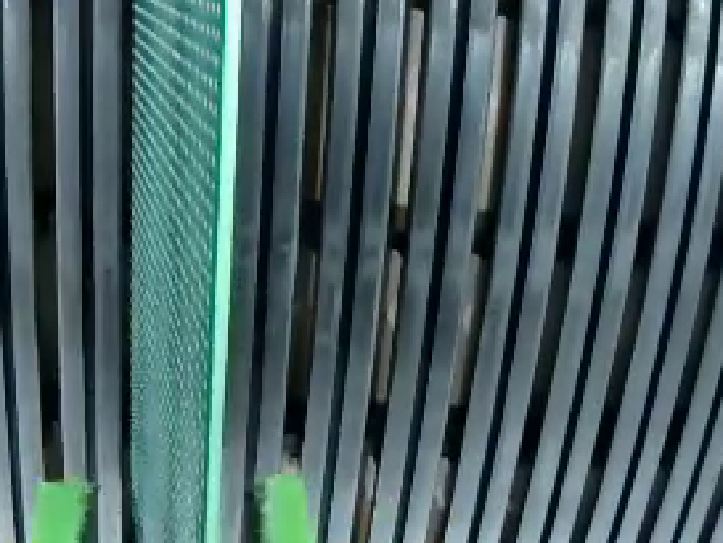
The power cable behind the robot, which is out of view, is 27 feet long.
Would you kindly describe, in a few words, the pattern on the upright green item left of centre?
Fine pale lines and dots
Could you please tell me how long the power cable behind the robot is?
The power cable behind the robot is 27 feet long.
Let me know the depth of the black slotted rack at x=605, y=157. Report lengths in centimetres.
Approximately 17.0 cm.
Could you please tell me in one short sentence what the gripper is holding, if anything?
The gripper doesn't appear to be holding anything, as its fingers are apart.
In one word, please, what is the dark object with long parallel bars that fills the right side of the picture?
Rack
